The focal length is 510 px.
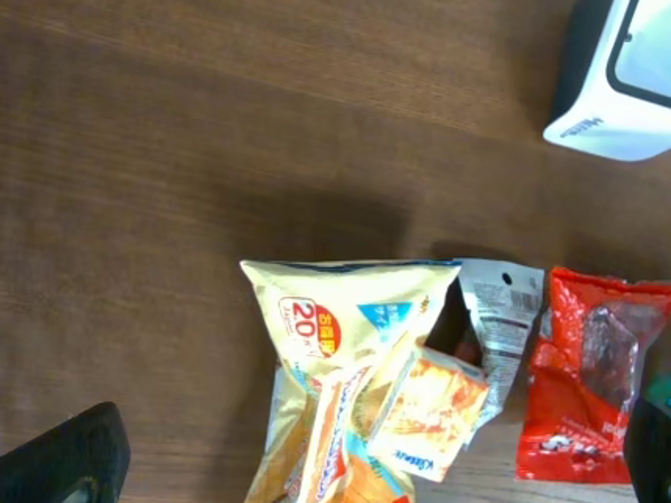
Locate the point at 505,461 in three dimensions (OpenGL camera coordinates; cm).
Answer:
(12.8, -15.8, -37.0)

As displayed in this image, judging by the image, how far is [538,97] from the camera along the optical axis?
37.3cm

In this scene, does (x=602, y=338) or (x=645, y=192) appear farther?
(x=645, y=192)

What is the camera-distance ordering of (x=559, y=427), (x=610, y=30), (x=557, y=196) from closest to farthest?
1. (x=610, y=30)
2. (x=559, y=427)
3. (x=557, y=196)

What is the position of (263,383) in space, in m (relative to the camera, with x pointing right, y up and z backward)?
(-0.048, -0.089, -0.349)

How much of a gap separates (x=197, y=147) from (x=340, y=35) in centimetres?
12.6

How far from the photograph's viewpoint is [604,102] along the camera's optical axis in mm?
312

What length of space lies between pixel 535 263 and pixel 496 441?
0.137 m

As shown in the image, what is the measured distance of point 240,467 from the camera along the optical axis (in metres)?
0.347

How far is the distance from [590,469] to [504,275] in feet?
0.482

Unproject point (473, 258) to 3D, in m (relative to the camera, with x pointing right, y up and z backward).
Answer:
(0.097, -0.005, -0.350)

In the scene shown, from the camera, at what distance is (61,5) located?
0.334 m

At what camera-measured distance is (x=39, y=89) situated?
0.332m

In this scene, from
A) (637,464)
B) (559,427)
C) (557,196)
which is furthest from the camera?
(557,196)

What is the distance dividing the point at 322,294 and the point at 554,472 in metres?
0.208

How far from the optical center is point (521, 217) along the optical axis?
0.371 meters

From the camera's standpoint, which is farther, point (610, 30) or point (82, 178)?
point (82, 178)

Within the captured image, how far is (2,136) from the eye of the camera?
0.330m

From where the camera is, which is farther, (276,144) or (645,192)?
(645,192)

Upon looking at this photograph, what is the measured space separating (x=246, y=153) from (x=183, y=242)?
7.2 cm

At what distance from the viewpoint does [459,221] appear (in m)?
0.365

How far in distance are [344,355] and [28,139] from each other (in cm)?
23.9

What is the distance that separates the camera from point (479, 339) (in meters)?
0.332
